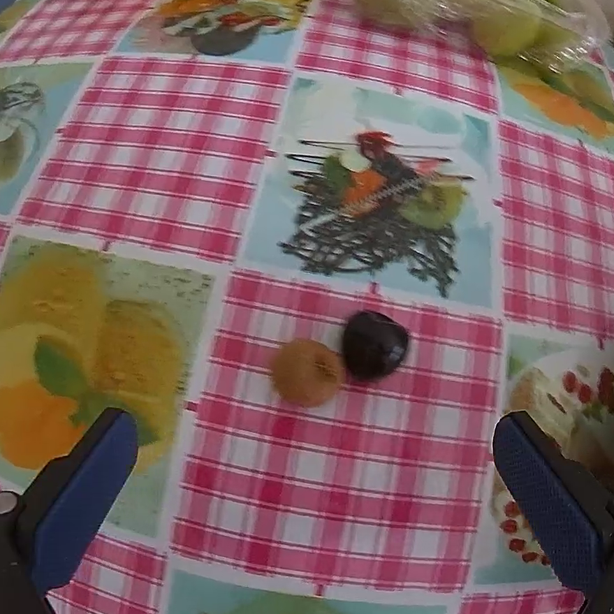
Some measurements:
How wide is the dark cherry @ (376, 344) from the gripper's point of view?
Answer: 24mm
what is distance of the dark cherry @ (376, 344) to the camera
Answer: 155mm
